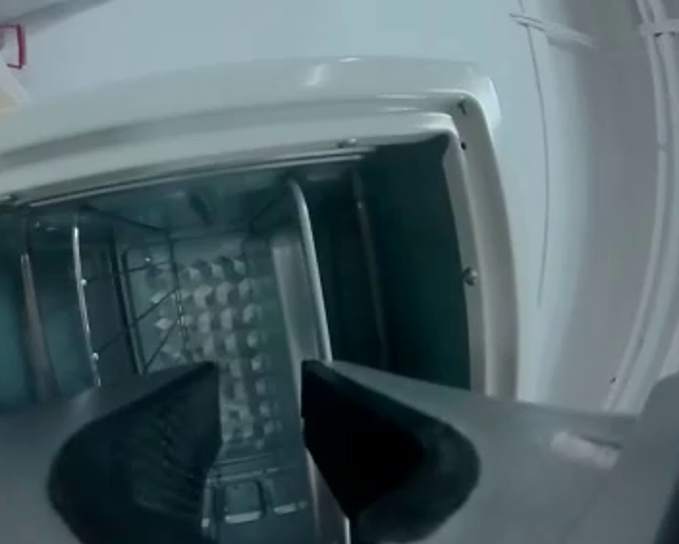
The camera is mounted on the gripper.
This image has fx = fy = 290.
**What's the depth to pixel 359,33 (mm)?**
604 mm

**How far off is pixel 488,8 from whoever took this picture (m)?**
0.754 m

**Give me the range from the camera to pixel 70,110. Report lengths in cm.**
5.1 cm

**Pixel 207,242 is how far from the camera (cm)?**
29.0 cm

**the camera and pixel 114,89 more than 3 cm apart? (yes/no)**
yes

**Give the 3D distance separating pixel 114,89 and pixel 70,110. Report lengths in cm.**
1.5 cm

